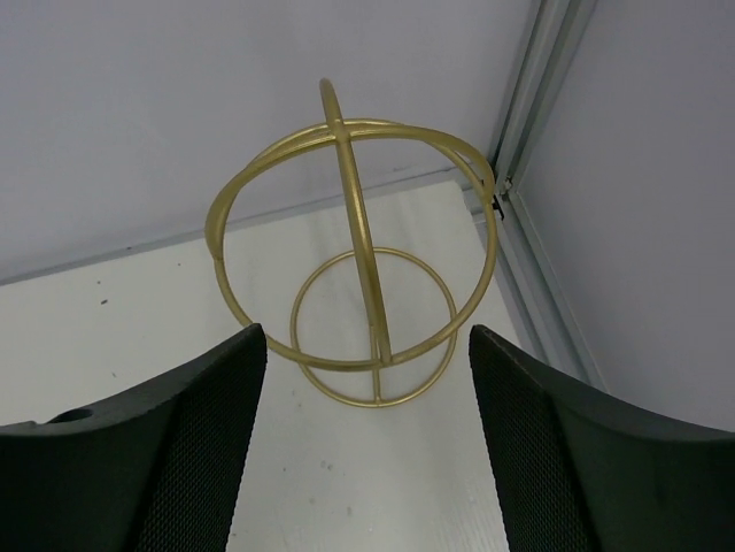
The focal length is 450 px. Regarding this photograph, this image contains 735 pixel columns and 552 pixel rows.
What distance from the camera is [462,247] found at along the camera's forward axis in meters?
0.416

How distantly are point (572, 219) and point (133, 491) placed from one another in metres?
0.385

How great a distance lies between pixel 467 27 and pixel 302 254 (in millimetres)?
231

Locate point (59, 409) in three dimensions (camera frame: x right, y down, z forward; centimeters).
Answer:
(-26.6, 11.1, 37.6)

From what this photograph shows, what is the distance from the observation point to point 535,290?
0.405m

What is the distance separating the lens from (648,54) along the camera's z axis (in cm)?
25.4

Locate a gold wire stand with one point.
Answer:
(357, 207)

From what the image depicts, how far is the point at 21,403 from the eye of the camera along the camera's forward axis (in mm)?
380

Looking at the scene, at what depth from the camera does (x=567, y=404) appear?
82 mm

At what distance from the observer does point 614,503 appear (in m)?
0.062

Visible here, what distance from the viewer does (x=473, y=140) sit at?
0.431 m

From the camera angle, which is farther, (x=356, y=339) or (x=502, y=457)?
(x=356, y=339)

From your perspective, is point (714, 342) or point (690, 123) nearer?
point (690, 123)

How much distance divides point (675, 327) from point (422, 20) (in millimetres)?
263

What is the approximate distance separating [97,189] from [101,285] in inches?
4.06

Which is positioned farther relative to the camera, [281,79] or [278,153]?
[281,79]

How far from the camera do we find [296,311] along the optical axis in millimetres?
399

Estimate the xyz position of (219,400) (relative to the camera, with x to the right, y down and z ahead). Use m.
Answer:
(-0.036, 0.028, 0.104)
